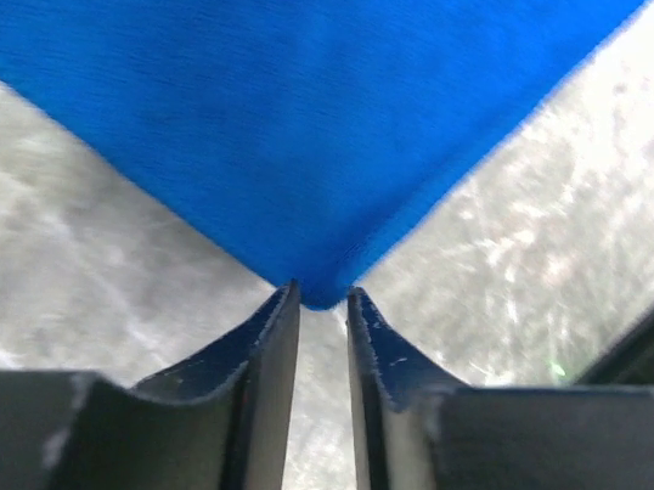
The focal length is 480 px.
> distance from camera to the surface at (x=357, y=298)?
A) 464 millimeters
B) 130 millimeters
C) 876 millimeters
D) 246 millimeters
B
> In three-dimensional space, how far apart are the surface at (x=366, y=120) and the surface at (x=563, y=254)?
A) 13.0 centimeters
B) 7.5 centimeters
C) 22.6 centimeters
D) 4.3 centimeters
A
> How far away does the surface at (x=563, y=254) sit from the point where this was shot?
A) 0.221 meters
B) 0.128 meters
A
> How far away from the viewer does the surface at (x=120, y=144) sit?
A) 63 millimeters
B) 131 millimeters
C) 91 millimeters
B
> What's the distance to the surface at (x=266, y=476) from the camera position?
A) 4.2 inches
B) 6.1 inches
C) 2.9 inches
A
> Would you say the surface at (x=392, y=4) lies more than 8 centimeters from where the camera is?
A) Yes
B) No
A
